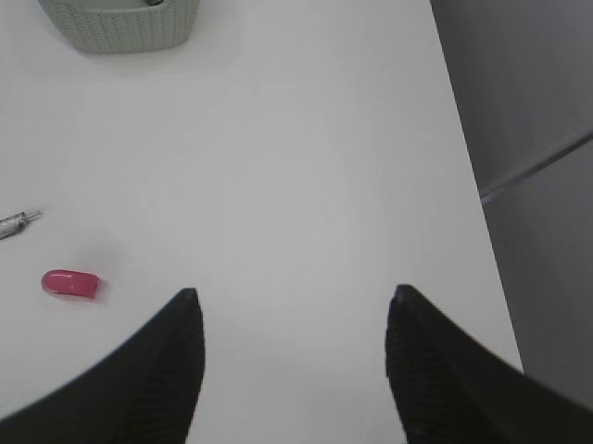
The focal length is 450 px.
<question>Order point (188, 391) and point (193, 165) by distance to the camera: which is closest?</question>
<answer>point (188, 391)</answer>
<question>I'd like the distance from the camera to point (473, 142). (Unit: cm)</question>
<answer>75 cm</answer>
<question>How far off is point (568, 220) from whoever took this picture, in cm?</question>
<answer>59 cm</answer>
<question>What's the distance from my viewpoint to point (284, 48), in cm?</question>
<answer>51 cm</answer>
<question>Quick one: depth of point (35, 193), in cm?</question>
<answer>41 cm</answer>
